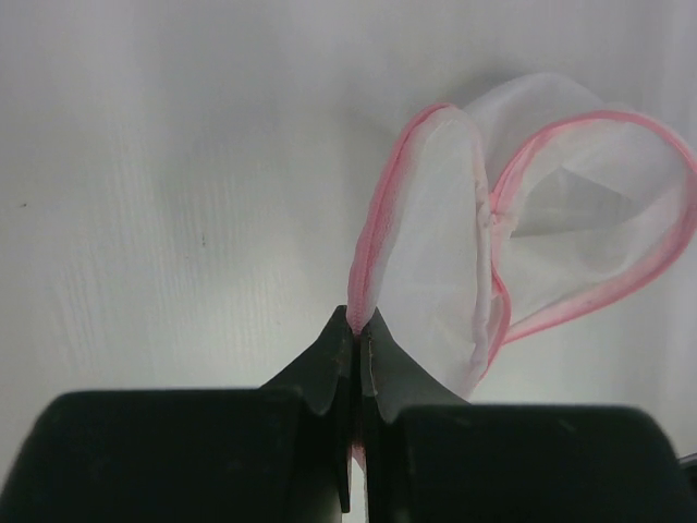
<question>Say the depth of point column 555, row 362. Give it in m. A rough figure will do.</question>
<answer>0.34 meters.</answer>
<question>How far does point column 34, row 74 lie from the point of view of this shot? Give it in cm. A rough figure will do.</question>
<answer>19 centimeters.</answer>
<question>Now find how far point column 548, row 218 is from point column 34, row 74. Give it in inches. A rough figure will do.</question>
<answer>12 inches.</answer>
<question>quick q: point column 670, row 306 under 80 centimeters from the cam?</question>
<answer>Yes.</answer>
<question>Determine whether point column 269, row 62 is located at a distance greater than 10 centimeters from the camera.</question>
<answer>Yes.</answer>
